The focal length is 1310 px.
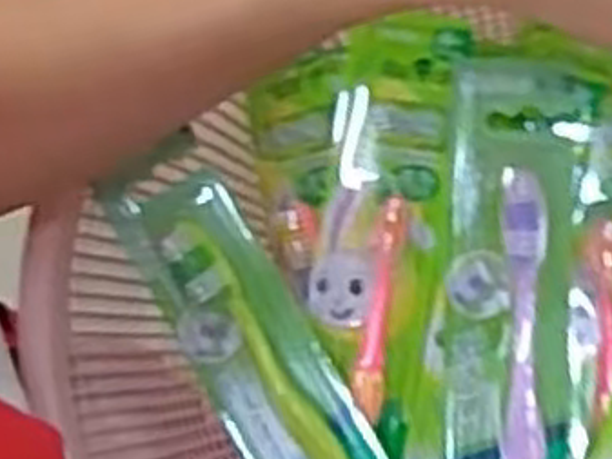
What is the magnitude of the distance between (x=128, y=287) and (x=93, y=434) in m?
0.06

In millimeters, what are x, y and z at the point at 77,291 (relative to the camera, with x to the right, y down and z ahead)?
(-83, 22, 471)

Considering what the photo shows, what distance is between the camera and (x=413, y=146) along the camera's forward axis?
18.23 inches

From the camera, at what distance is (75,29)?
1.240ft

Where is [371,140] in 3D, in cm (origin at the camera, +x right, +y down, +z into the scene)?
(2.3, -3.1, 46.6)

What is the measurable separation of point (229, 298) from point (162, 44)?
0.357ft

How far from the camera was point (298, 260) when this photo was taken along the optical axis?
0.48 m

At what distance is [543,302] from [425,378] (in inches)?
2.13

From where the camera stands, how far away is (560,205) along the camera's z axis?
17.21 inches

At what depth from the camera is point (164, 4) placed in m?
0.38

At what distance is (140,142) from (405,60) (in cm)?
10.5

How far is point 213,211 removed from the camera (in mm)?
456

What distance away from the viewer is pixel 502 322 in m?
0.43

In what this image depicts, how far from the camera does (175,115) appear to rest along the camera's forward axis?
1.344 ft

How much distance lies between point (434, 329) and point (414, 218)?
1.55 inches

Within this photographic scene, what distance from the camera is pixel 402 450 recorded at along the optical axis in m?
0.46

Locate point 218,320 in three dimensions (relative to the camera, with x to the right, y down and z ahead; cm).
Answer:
(-3.0, 3.1, 45.1)

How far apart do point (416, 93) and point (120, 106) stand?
0.387ft
